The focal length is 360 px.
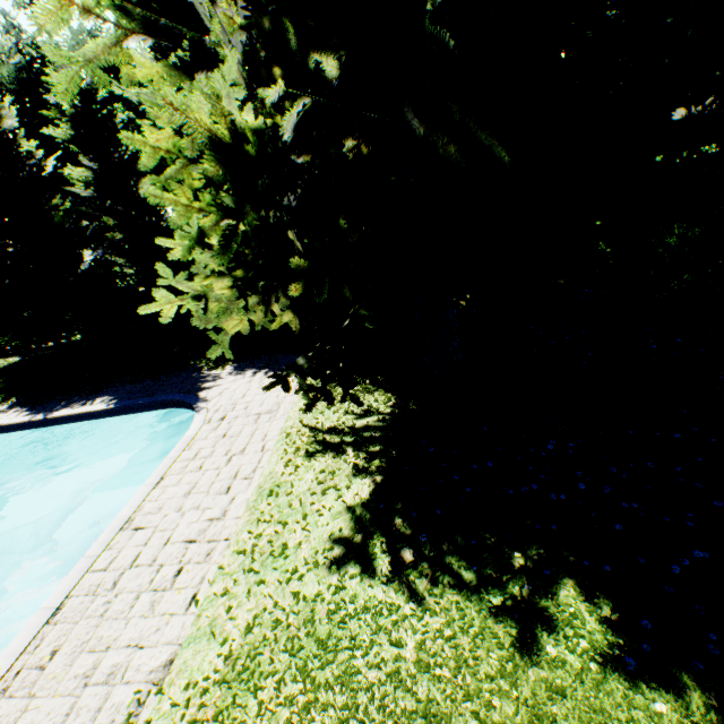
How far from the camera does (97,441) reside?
12.6m

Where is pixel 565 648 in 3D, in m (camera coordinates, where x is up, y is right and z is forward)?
(-2.91, 2.06, 3.67)

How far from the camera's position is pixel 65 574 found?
28.5 ft

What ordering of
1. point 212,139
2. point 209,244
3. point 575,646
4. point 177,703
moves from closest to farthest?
point 212,139
point 575,646
point 177,703
point 209,244

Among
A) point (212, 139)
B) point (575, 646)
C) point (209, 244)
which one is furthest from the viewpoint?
point (209, 244)

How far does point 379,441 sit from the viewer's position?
7262 mm

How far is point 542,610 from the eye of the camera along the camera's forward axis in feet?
13.1

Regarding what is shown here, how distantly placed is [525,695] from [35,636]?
6.30 metres

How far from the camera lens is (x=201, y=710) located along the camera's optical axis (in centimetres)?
384

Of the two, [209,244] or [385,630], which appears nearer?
[385,630]

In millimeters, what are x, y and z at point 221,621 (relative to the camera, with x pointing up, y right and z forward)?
(-3353, -1819, 4676)

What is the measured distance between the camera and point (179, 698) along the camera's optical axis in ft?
13.1

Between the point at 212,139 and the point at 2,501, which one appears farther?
the point at 2,501

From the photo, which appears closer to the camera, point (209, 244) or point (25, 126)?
point (209, 244)

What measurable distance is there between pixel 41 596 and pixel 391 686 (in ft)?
28.0

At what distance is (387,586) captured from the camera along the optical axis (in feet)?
15.2

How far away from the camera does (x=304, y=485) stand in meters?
6.64

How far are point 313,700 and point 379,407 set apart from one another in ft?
17.6

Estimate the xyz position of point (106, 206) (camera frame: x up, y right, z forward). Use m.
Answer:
(7.02, -11.51, 16.33)

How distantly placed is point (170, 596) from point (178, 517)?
164 centimetres

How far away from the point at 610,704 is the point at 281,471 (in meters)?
5.56

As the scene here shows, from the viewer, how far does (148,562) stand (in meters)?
5.78

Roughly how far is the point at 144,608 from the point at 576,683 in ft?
17.5
